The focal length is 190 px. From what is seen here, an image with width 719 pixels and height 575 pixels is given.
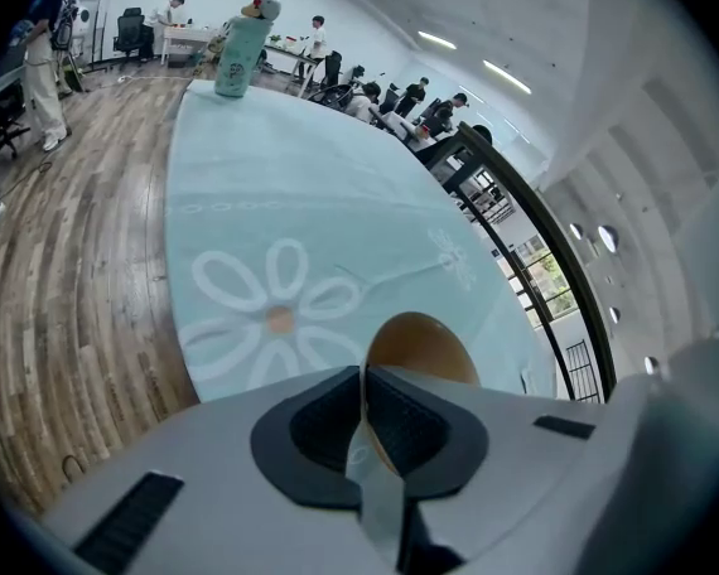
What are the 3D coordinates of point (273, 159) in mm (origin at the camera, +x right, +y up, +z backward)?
(-120, 175, -217)

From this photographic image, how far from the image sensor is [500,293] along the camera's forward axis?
0.455 metres

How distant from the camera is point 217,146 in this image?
174mm

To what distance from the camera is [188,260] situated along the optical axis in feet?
0.386

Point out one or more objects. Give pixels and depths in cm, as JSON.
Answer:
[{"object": "printed daisy", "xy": [276, 318], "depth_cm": 14.0}]

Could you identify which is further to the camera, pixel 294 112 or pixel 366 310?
pixel 294 112

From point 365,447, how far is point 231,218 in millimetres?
230

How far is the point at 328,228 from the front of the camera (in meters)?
0.213

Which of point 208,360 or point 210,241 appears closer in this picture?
point 208,360

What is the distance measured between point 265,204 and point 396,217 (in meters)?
0.215

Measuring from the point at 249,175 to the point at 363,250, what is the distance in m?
0.165

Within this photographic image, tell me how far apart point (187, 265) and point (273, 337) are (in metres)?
0.087

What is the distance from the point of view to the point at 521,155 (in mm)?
3137

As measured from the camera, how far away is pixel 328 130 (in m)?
0.359

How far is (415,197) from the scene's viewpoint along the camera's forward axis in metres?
0.417

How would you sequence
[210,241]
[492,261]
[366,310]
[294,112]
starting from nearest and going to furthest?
[210,241], [366,310], [294,112], [492,261]

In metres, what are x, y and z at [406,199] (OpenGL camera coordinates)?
(0.102, 0.188, -0.377)

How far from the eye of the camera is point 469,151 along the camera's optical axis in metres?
0.655
